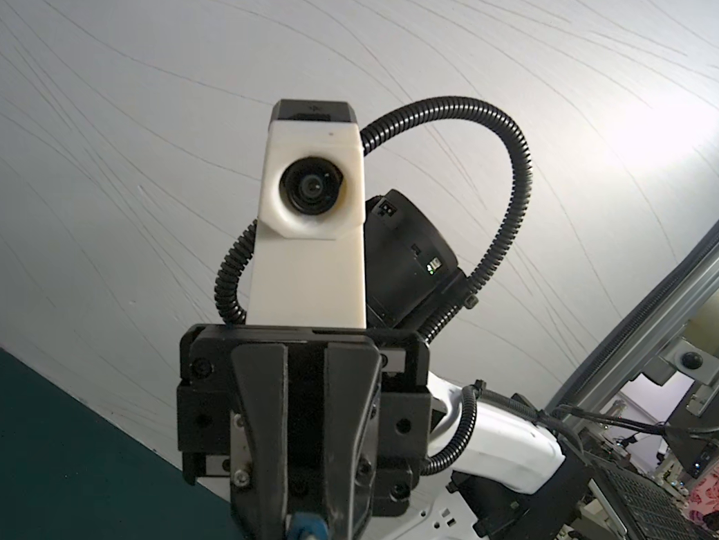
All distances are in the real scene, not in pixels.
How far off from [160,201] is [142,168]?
5.0cm

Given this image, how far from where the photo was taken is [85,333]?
700 mm

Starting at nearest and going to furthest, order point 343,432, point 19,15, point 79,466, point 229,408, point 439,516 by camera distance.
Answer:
point 343,432
point 229,408
point 439,516
point 79,466
point 19,15

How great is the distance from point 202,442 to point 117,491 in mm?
522

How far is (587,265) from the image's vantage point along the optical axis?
698mm

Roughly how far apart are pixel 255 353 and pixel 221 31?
0.597 meters

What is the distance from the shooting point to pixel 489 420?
364 mm

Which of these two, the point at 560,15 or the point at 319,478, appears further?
the point at 560,15

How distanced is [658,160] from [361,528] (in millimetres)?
684

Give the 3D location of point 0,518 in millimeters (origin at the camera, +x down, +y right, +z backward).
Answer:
(255, -396, -452)

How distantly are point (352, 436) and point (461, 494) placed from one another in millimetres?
378

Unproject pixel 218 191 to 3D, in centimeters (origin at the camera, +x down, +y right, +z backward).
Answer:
(-10.5, -20.7, -66.7)

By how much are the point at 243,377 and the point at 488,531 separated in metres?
0.392

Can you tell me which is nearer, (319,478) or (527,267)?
(319,478)

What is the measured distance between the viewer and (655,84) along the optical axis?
0.654 meters

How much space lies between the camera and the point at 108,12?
2.052ft

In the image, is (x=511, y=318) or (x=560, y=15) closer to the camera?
(x=560, y=15)

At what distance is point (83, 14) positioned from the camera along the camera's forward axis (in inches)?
24.60

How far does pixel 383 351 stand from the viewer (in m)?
0.187

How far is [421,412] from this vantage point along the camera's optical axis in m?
0.189

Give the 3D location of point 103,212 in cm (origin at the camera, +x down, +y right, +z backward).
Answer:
(-8.1, -38.7, -66.8)

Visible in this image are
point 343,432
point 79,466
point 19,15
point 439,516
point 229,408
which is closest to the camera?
point 343,432

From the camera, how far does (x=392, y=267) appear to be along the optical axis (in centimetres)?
25.5
